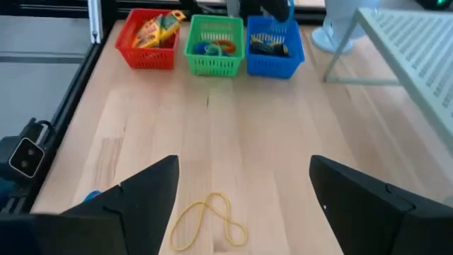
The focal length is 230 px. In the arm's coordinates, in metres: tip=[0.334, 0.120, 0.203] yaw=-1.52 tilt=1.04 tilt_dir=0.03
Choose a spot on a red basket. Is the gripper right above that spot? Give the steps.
Red basket: at (146, 57)
Going straight down, the gripper lands at: (227, 253)
Gap right in the image ≈ -0.161 m
Gap up in the image ≈ 0.335 m
Image right, in the arm's axes = (cos(yaw), sin(yaw)) = (cos(-1.52), sin(-1.52)) = (0.051, -0.999)
Image up, in the arm's axes = (-sin(yaw), cos(yaw)) = (0.999, 0.051)
Move = gap right × image right + gap up × image up = -0.161 × (0.051, -0.999) + 0.335 × (0.999, 0.051) = (0.326, 0.178) m
Target = tip + move = (0.334, 0.120) + (0.326, 0.178) = (0.660, 0.298) m
Length of the move = √(0.326² + 0.178²) = 0.371 m
Lined up (within 0.02 m)? 0.371 ≥ 0.02, so no
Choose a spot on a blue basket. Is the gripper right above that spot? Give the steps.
Blue basket: at (274, 66)
Going straight down, the gripper lands at: (227, 253)
Gap right in the image ≈ 0.092 m
Gap up in the image ≈ 0.326 m
Image right, in the arm's axes = (cos(yaw), sin(yaw)) = (cos(-1.52), sin(-1.52)) = (0.051, -0.999)
Image up, in the arm's axes = (-sin(yaw), cos(yaw)) = (0.999, 0.051)
Move = gap right × image right + gap up × image up = 0.092 × (0.051, -0.999) + 0.326 × (0.999, 0.051) = (0.330, -0.075) m
Target = tip + move = (0.334, 0.120) + (0.330, -0.075) = (0.664, 0.045) m
Length of the move = √(0.330² + (-0.075)²) = 0.338 m
Lined up (within 0.02 m)? 0.338 ≥ 0.02, so no
